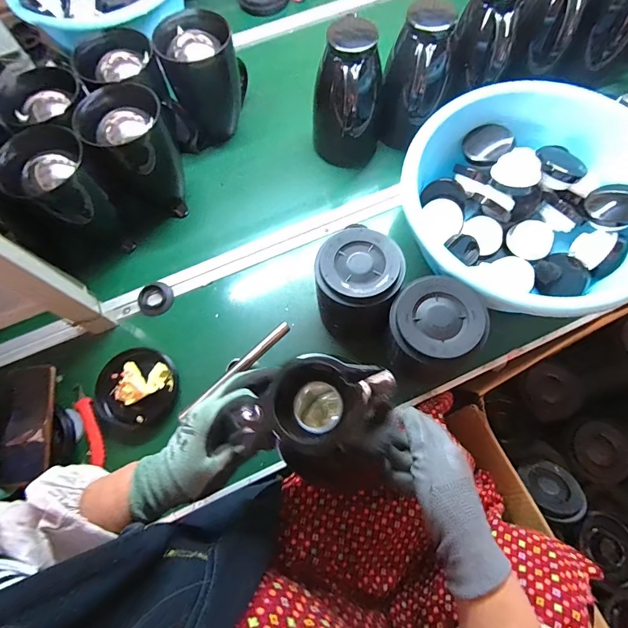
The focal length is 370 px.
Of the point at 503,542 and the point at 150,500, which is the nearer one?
the point at 150,500

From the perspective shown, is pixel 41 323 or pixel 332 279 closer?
pixel 332 279

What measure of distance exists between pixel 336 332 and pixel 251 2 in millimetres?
753

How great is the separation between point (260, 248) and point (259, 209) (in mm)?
85

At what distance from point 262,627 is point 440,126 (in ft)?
2.09

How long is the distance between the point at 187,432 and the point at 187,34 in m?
0.64

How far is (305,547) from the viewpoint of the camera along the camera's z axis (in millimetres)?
421

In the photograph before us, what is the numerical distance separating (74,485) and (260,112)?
2.305 feet

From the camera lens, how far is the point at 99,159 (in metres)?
0.54

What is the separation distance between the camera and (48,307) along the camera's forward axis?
1.753 feet

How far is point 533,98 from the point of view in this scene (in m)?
0.58

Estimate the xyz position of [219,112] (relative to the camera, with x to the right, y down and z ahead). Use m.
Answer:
(-0.175, -0.375, 0.695)

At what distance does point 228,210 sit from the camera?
69.9 centimetres

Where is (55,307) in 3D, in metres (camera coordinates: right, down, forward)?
(-0.370, -0.009, 0.535)

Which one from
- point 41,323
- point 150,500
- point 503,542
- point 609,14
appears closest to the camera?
point 150,500

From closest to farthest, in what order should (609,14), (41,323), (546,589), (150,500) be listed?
(150,500), (546,589), (41,323), (609,14)

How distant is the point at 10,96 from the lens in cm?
54.9

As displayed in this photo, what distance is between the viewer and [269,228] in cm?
69.8

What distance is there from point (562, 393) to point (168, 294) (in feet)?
2.52

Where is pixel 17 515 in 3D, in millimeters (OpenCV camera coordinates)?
(-252, 171, 319)

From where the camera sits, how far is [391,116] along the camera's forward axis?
68.8 cm

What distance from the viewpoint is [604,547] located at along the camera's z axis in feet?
2.14

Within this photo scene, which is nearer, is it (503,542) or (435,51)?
(503,542)
